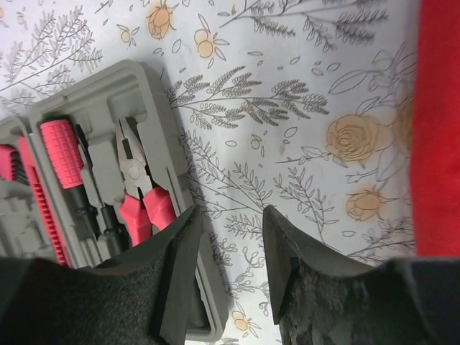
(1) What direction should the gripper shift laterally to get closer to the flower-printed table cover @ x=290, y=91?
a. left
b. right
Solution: b
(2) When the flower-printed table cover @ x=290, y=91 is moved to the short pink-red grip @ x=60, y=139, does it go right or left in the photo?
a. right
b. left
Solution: b
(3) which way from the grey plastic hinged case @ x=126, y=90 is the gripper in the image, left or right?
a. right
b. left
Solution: a
